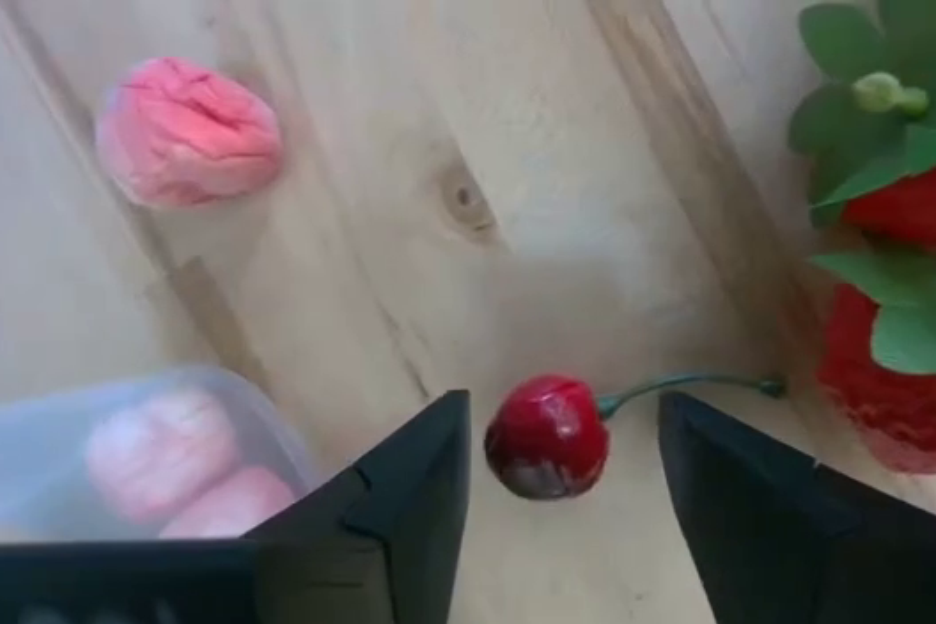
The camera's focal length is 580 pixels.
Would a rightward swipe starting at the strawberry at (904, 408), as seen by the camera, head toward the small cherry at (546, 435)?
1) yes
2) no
2)
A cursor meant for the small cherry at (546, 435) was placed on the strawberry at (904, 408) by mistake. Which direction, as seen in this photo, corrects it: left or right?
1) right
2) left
2)
